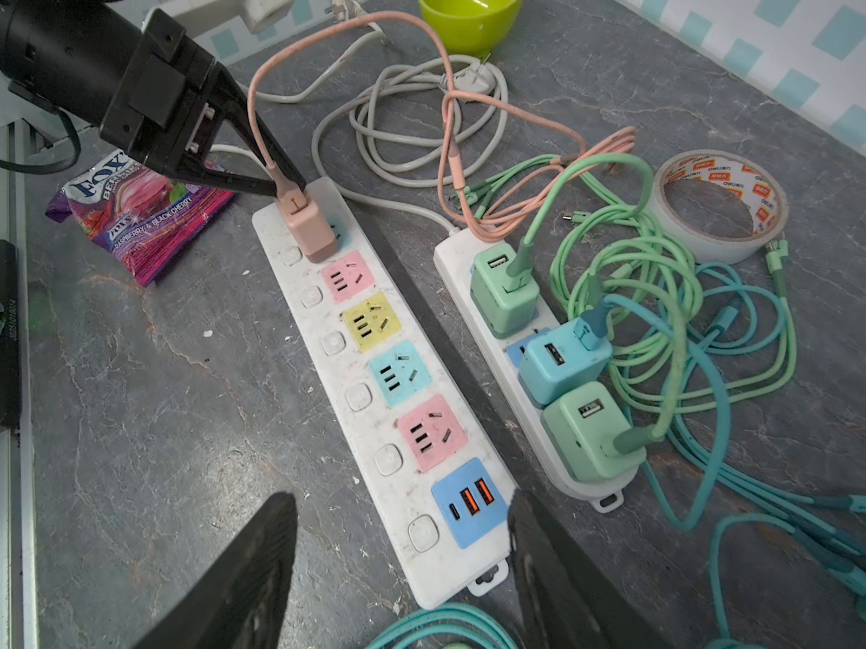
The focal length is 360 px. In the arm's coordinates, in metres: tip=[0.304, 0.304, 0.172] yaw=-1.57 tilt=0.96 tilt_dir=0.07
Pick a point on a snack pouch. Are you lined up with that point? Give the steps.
Snack pouch: pixel (139, 214)
Spot straight below the gripper: (426, 523)
Gap right in the picture ~ -0.258 m
Gap up in the picture ~ 0.228 m
Picture right, in the arm's axes = (cos(yaw), sin(yaw)) = (cos(-1.57), sin(-1.57)) = (0.001, -1.000)
Picture up, in the arm's axes = (-sin(yaw), cos(yaw)) = (1.000, 0.001)
Move = gap right * picture right + gap up * picture up = -0.258 * (0.001, -1.000) + 0.228 * (1.000, 0.001) = (0.228, 0.258) m
New position = tip + move = (0.304, 0.304) + (0.228, 0.258) = (0.532, 0.562) m
Length of the move = sqrt(0.228**2 + 0.258**2) = 0.344 m
Lined up (within 0.02 m)? 0.344 >= 0.02, so no
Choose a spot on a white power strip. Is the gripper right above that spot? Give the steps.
White power strip: pixel (435, 474)
Spot straight below the gripper: (426, 523)
Gap right in the picture ~ 0.006 m
Gap up in the picture ~ 0.024 m
Picture right, in the arm's axes = (cos(yaw), sin(yaw)) = (cos(-1.57), sin(-1.57)) = (0.001, -1.000)
Picture up, in the arm's axes = (-sin(yaw), cos(yaw)) = (1.000, 0.001)
Move = gap right * picture right + gap up * picture up = 0.006 * (0.001, -1.000) + 0.024 * (1.000, 0.001) = (0.024, -0.006) m
New position = tip + move = (0.304, 0.304) + (0.024, -0.006) = (0.328, 0.298) m
Length of the move = sqrt(0.024**2 + (-0.006)**2) = 0.025 m
Lined up (within 0.02 m)? 0.025 >= 0.02, so no
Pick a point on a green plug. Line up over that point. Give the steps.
Green plug: pixel (504, 287)
Spot straight below the gripper: (426, 523)
Gap right in the picture ~ 0.049 m
Gap up in the picture ~ 0.113 m
Picture right, in the arm's axes = (cos(yaw), sin(yaw)) = (cos(-1.57), sin(-1.57)) = (0.001, -1.000)
Picture up, in the arm's axes = (-sin(yaw), cos(yaw)) = (1.000, 0.001)
Move = gap right * picture right + gap up * picture up = 0.049 * (0.001, -1.000) + 0.113 * (1.000, 0.001) = (0.113, -0.049) m
New position = tip + move = (0.304, 0.304) + (0.113, -0.049) = (0.417, 0.255) m
Length of the move = sqrt(0.113**2 + (-0.049)**2) = 0.123 m
Lined up before the move (within 0.02 m)? 0.123 >= 0.02, so no
